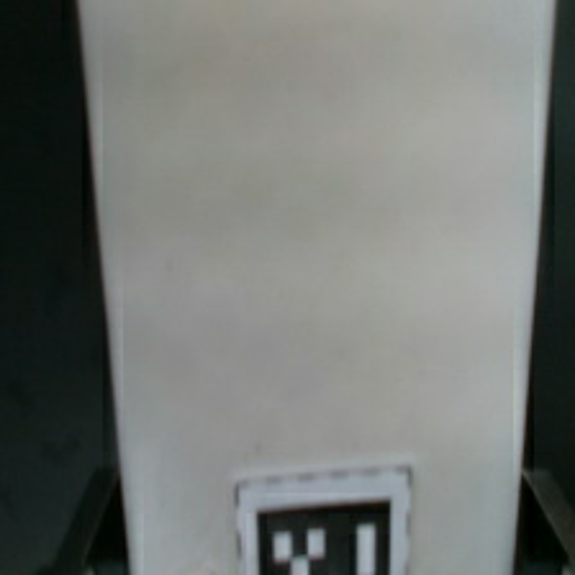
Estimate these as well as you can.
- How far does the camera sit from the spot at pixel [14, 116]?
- The depth of the spot at pixel [14, 116] is 8.2 inches.
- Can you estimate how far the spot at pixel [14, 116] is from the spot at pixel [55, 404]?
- Taking depth into account, the spot at pixel [55, 404] and the spot at pixel [14, 116] are 3.6 inches apart.
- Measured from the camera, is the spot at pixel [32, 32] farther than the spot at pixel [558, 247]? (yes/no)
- No
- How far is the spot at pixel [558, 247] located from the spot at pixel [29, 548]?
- The 3D distance between the spot at pixel [558, 247] and the spot at pixel [29, 548] comes to 13.1 inches.
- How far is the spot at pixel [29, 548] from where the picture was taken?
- The estimated depth of the spot at pixel [29, 548] from the camera is 9.5 inches.
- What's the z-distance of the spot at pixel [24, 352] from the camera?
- The camera's distance to the spot at pixel [24, 352] comes out to 8.9 inches.
